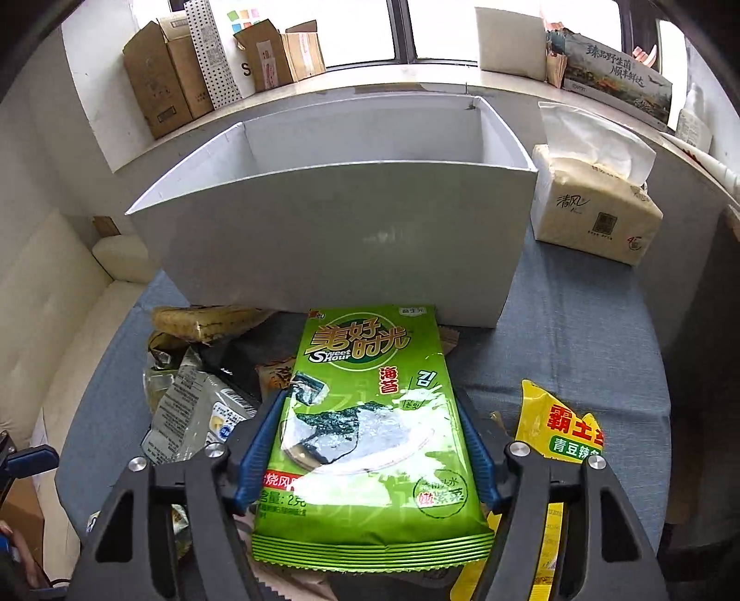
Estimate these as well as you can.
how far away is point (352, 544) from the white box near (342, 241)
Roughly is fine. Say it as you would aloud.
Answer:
One hundred forty-four millimetres.
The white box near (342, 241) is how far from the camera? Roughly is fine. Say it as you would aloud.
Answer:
One hundred fifty-five millimetres.
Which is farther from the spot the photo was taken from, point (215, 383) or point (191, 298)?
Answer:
Point (191, 298).
